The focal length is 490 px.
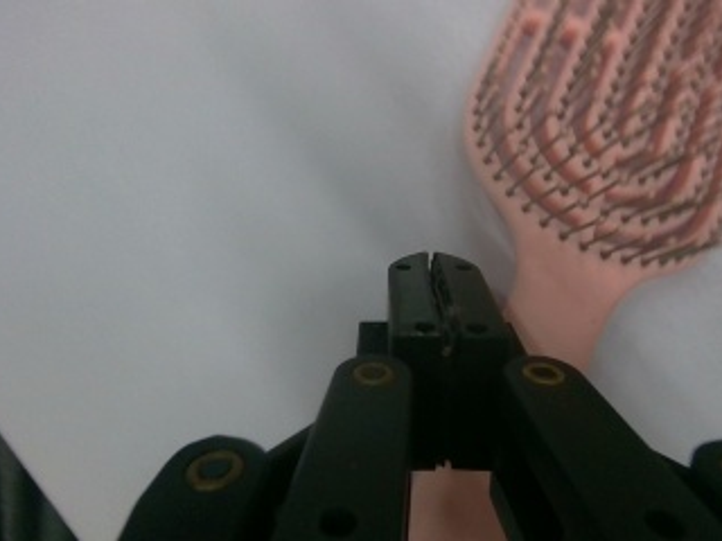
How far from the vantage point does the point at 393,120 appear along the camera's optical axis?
129 millimetres

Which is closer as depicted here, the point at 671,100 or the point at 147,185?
the point at 671,100

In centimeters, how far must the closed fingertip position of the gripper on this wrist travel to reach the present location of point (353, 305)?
1.8

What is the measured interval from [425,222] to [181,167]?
0.064m

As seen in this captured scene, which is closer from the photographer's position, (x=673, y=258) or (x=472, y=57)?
(x=673, y=258)

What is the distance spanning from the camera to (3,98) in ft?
0.423

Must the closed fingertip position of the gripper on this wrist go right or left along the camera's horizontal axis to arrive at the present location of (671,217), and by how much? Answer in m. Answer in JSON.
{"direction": "right", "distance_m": 0.049}

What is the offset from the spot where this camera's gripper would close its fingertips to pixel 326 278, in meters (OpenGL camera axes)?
(-0.022, 0.004, -0.011)

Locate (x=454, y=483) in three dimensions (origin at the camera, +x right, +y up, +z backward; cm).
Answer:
(1.8, -4.0, -9.1)

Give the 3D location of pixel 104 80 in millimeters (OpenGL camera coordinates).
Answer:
(-67, 50, -130)

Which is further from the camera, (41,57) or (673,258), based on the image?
(41,57)

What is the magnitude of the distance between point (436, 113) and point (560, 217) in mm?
48

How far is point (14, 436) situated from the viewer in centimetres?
11.7

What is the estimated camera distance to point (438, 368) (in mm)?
72

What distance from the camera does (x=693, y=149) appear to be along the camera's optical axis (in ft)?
0.316

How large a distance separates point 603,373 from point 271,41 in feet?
0.398

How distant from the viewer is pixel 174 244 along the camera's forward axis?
0.124 metres

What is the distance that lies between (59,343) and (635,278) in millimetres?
131

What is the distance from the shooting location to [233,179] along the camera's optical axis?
0.126 m

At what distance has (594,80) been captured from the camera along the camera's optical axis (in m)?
0.101

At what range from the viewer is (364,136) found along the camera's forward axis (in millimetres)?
128

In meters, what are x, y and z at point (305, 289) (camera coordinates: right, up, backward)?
(-0.013, -0.005, -0.122)

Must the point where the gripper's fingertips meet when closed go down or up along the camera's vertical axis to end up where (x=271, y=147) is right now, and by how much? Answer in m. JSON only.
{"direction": "up", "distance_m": 0.038}

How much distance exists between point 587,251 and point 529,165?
21 millimetres
